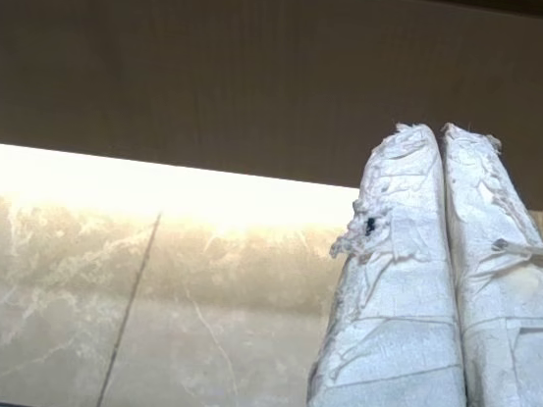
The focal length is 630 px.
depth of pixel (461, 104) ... 61 centimeters
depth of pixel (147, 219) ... 98 centimeters
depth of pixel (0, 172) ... 103 centimeters
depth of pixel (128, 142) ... 73 centimeters
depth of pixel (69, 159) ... 104 centimeters
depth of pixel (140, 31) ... 60 centimeters
